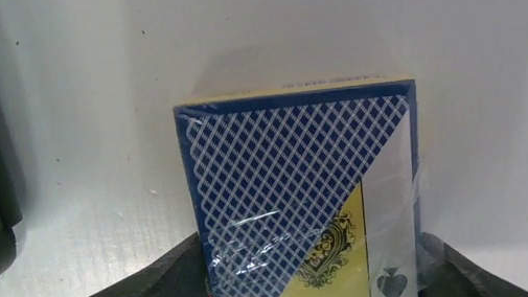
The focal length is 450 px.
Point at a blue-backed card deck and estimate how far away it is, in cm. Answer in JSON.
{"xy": [299, 153], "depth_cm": 12.2}
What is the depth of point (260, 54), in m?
0.134
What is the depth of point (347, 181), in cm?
12.5
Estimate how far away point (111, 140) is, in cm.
14.1
